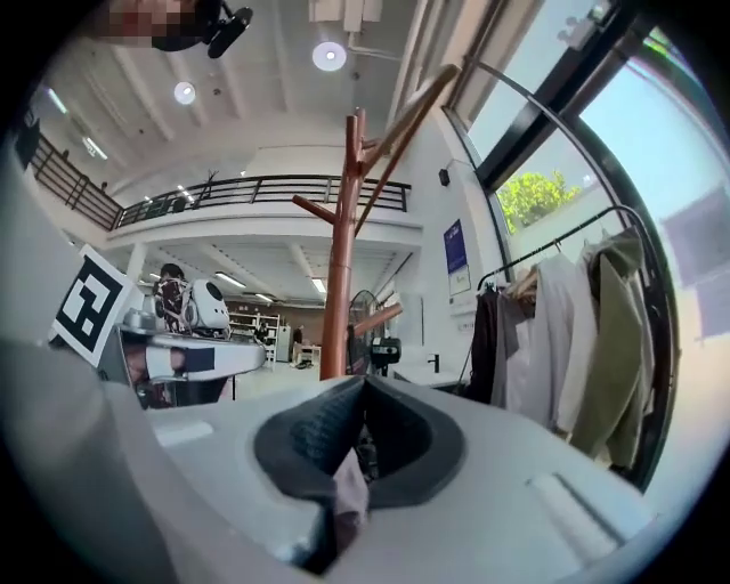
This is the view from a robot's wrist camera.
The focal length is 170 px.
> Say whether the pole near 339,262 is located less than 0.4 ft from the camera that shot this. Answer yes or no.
No
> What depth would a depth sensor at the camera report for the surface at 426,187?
Approximately 6.5 ft
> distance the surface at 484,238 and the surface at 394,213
Approximately 4.4 ft
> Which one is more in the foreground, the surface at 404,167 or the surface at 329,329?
The surface at 329,329
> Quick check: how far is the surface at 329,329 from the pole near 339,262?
Approximately 0.3 ft
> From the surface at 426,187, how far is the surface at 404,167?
Approximately 4.2 ft
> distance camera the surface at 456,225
Approximately 4.5 ft
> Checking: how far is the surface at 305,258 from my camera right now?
Approximately 9.8 ft
